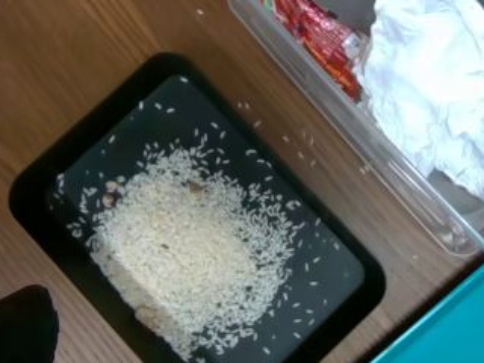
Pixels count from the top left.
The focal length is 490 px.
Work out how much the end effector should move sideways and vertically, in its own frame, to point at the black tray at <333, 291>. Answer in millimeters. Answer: Right 34 mm, then down 231 mm.
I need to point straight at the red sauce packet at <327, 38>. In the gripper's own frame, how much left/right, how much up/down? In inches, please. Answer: Right 1.1 in, then down 1.4 in.
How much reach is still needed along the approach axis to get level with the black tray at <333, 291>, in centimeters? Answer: ~25.4 cm.
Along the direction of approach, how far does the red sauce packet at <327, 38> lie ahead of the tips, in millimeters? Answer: ~355 mm.
